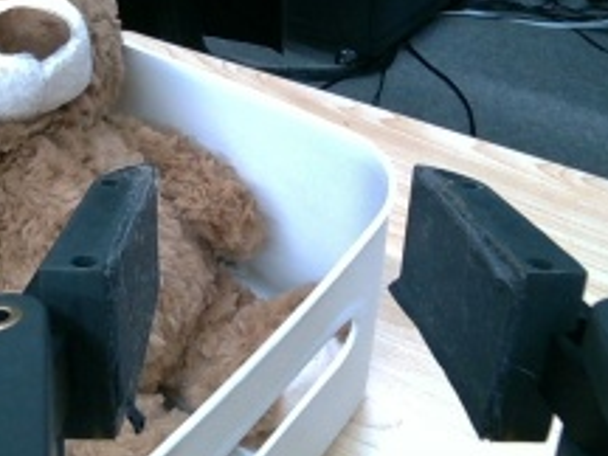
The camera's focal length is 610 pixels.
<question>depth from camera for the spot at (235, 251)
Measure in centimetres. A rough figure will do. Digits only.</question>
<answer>30</answer>
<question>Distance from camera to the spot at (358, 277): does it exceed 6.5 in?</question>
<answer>Yep</answer>
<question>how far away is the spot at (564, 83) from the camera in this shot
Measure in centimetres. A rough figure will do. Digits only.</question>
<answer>165</answer>
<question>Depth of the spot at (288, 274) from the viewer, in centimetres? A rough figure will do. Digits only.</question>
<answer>32</answer>
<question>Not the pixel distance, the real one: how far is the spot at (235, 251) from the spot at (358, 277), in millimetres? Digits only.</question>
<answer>101</answer>
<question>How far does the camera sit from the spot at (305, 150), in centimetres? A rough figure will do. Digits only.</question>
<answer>27</answer>
